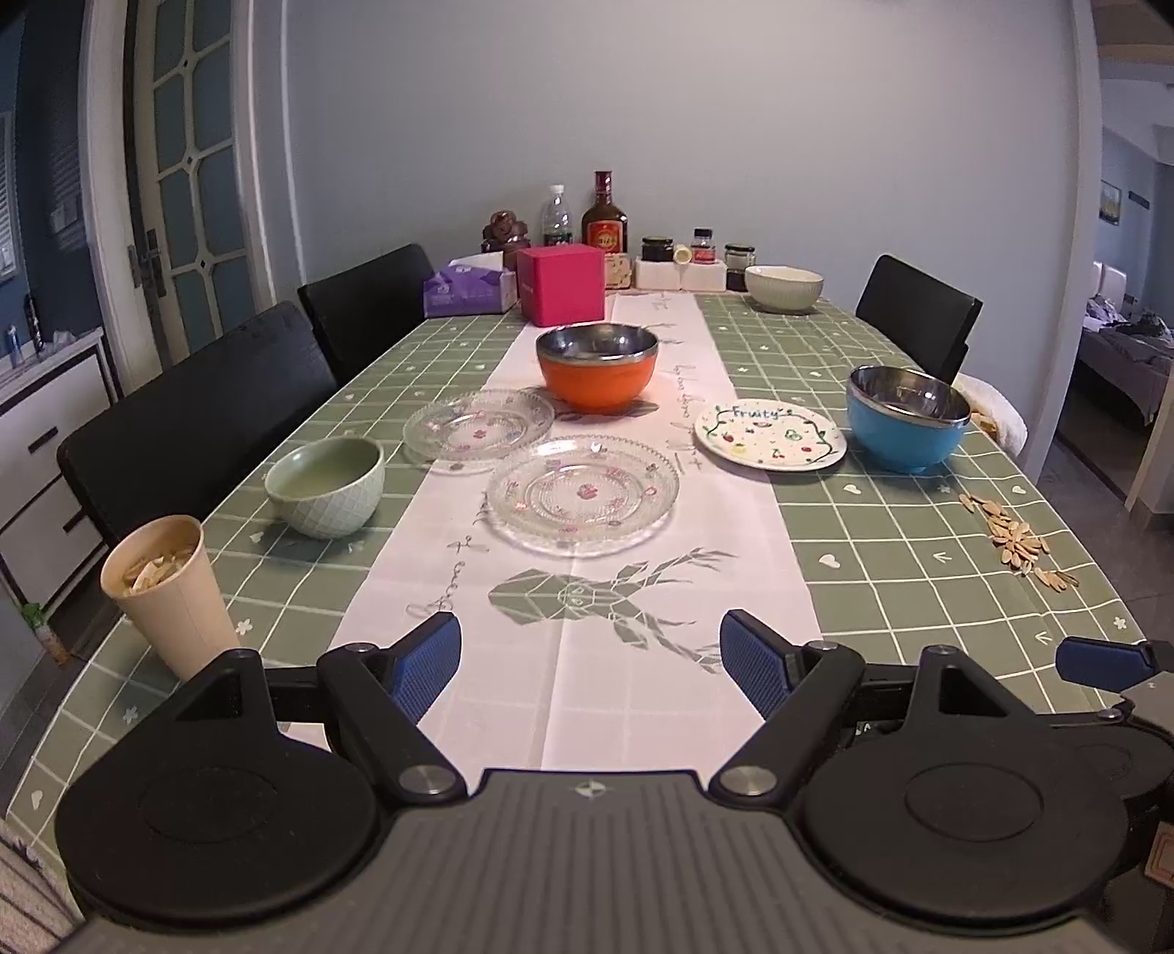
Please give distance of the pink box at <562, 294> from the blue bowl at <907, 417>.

0.583 m

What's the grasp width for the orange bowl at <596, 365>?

0.115 m

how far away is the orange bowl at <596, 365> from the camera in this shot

0.511 m

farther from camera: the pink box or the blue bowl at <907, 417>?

The pink box

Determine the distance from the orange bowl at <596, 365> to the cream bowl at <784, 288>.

0.551 m

